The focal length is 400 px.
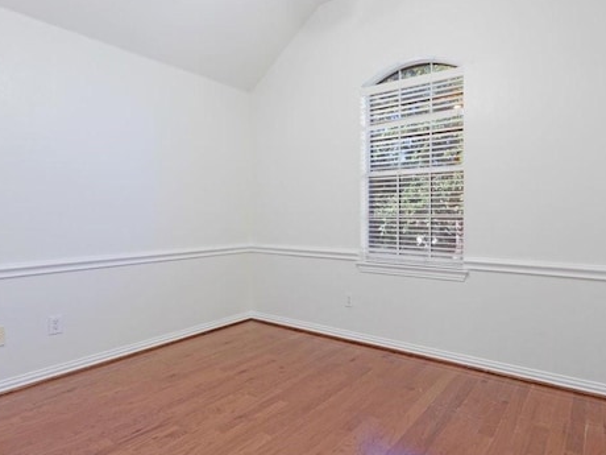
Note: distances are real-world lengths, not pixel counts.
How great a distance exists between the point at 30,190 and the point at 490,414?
3.12 metres

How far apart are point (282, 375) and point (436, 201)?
1679mm

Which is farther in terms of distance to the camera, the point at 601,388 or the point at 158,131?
the point at 158,131

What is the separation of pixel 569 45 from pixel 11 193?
361 cm

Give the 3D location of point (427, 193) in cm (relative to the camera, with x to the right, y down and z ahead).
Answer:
(98, -27, 301)

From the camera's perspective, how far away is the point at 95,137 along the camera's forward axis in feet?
10.0

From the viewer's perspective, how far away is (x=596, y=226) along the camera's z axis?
2220 mm

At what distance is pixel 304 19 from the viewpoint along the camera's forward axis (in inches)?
142

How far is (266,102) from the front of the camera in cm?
400

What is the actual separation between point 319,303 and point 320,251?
1.58ft

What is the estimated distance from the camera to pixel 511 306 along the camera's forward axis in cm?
255

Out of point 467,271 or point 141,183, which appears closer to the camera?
point 467,271

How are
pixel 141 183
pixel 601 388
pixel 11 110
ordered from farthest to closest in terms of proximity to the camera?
pixel 141 183 > pixel 11 110 > pixel 601 388

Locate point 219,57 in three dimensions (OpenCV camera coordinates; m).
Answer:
(-0.74, -1.53, 3.60)

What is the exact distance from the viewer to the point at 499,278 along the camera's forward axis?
8.51 ft

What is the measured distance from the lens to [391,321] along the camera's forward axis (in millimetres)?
3172

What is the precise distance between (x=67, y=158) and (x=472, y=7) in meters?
3.02

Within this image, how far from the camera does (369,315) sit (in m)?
3.31

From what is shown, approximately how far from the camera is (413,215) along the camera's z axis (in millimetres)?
3106

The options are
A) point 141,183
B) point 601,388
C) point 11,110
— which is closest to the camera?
point 601,388

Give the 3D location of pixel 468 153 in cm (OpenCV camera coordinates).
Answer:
(118, -52, 270)

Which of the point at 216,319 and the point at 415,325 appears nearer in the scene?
the point at 415,325

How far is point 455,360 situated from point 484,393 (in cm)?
45
